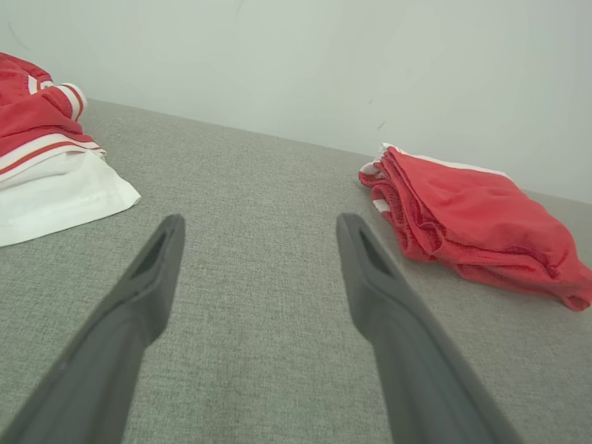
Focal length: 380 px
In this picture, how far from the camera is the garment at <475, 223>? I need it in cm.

It's roughly 29 cm from the lens.

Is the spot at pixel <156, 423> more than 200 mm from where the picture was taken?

No.

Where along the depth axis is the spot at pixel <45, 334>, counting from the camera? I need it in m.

It's about 0.17 m away.

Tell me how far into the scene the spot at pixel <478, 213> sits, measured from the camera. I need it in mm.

It's 302 mm away.

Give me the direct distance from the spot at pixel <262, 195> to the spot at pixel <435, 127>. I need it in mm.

It's about 461 mm.

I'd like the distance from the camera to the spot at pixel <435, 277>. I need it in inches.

Roughly 12 in.

